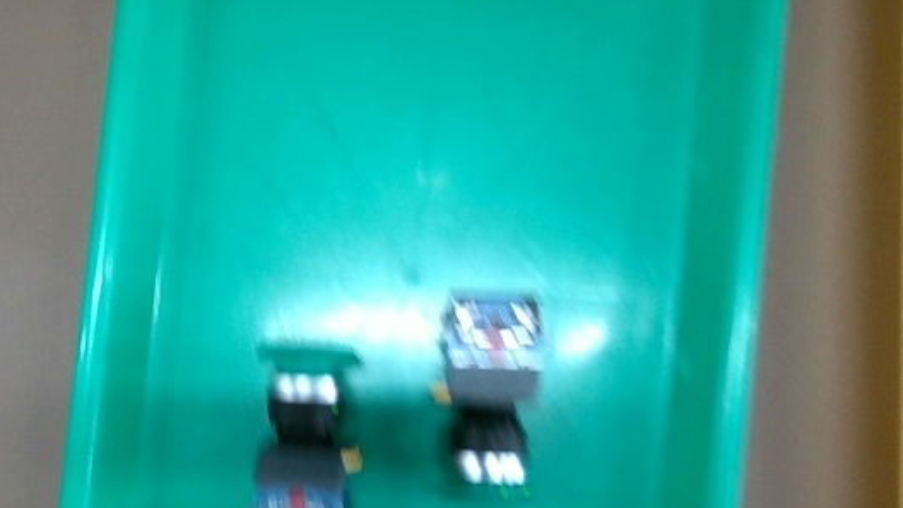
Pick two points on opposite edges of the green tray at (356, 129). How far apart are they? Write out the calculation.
Physical span ≈ 25.0 cm
Opposite edges: (87, 286), (753, 347)
Span in pixels = √((753 − 87)² + (347 − 286)²) = 669 px
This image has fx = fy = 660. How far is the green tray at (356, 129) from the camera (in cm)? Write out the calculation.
Distance from the camera = focal length × physical span / span in pixels = 660 × 25.0 / 669 = 24.7 cm
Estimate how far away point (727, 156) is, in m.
0.250
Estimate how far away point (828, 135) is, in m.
0.264
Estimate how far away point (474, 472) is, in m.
0.240
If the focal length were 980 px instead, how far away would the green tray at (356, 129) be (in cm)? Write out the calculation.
Distance from the camera = focal length × physical span / span in pixels = 980 × 25.0 / 669 = 36.6 cm
